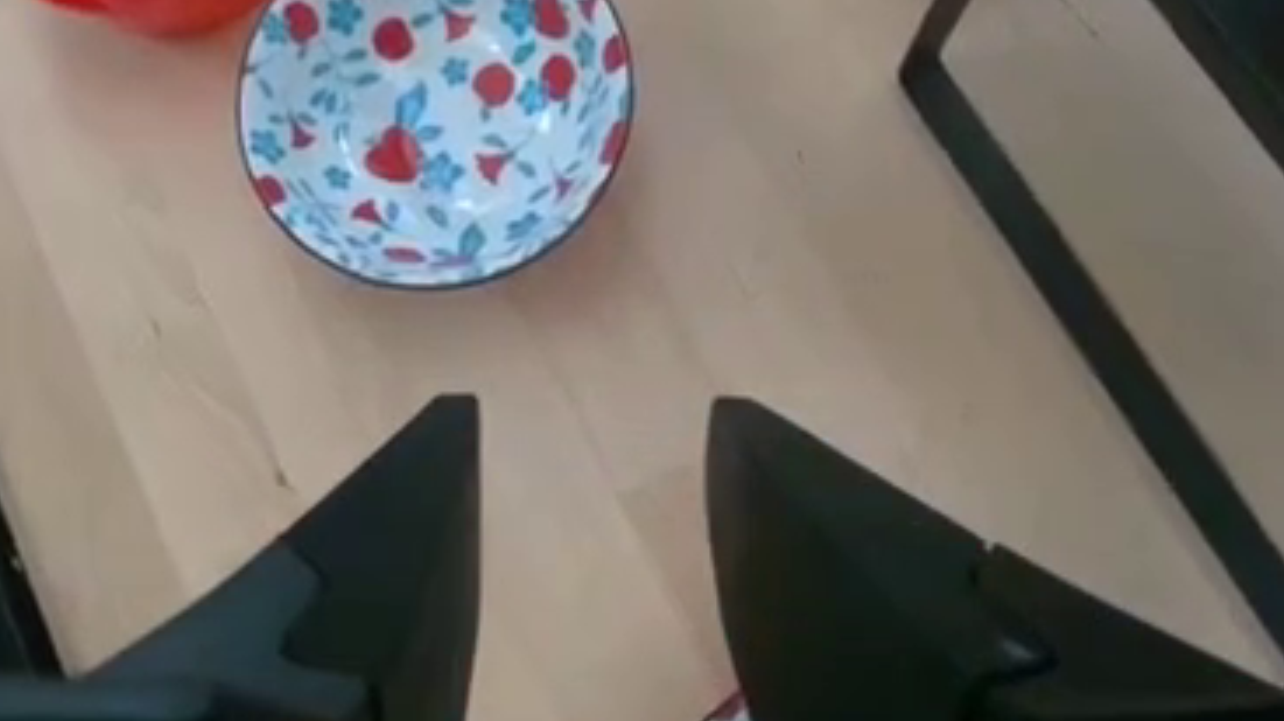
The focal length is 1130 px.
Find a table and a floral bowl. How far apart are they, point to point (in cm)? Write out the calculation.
Table: at (781, 278), depth: about 36.8 cm
Floral bowl: at (435, 96), depth: about 38.7 cm
Difference across the image: about 13.0 cm
Depth difference = 38.7 - 36.8 = 1.9 cm
Total distance = sqrt(difference across the image^2 + depth difference^2) = sqrt(13.0^2 + 1.9^2) = 13.1 cm
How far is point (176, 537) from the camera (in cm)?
38.0
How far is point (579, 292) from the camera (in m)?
0.377
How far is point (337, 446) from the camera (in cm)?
37.8
